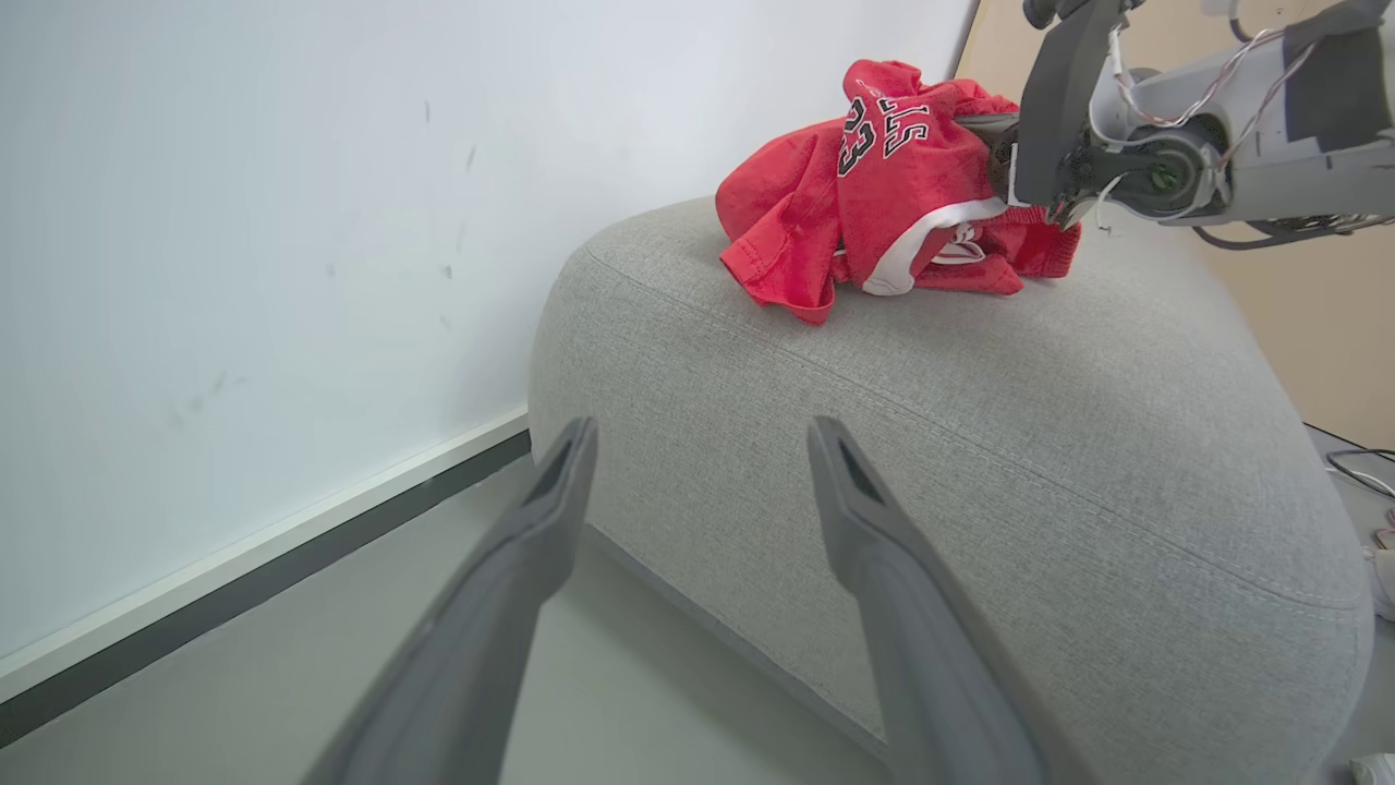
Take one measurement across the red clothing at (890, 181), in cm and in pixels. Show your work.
Physical span: about 13.1 cm
Opposite edges: (872, 61), (907, 291)
Span in pixels = sqrt((907 - 872)^2 + (291 - 61)^2) = 233 px
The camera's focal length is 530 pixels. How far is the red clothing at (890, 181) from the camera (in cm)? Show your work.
Depth = focal length * physical span / span in pixels = 530 * 13.1 / 233 = 29.8 cm
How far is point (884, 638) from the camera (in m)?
0.079
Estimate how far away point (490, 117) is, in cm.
42.4
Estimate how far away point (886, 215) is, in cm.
27.7
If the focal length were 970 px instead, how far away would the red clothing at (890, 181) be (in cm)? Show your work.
Depth = focal length * physical span / span in pixels = 970 * 13.1 / 233 = 54.5 cm
